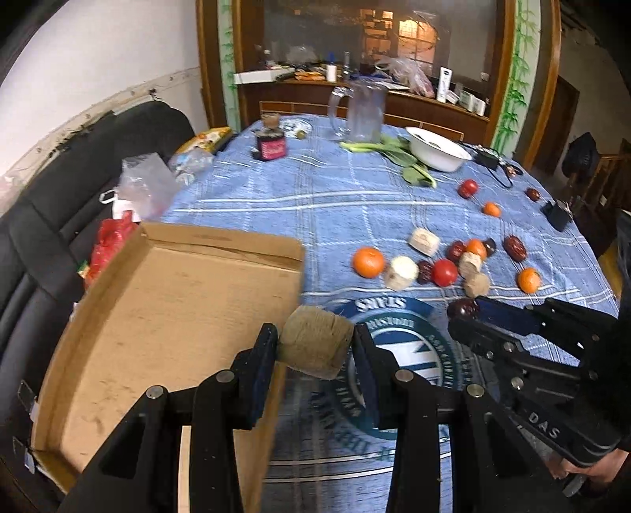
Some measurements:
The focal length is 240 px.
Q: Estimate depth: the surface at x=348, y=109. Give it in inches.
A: About 16.8 inches.
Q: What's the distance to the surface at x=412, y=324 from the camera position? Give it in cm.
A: About 21.3 centimetres.
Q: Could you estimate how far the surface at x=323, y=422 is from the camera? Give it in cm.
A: About 15.6 centimetres.
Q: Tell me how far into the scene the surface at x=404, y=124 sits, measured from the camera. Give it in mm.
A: About 852 millimetres.
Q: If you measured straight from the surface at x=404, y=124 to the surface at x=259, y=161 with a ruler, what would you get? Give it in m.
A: About 0.761 metres.
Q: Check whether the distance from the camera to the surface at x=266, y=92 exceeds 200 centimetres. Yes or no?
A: No.
